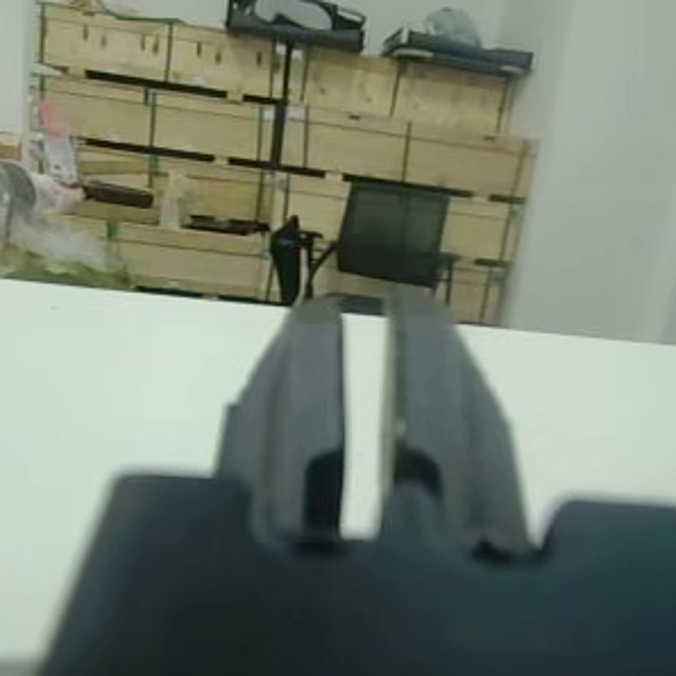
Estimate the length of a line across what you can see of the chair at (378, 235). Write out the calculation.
Physical span ~ 42.2 cm
Opposite edges: (378, 182), (378, 277)
Apparent span = 277 - 182 = 95 px
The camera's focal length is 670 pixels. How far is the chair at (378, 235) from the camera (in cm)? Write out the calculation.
Depth = focal length * physical span / apparent span = 670 * 42.2 / 95 = 297.6 cm
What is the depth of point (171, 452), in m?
0.347
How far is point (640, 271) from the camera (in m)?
3.162
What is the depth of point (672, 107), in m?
2.991
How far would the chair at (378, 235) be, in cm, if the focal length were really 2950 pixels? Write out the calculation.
Depth = focal length * physical span / apparent span = 2950 * 42.2 / 95 = 1310.4 cm
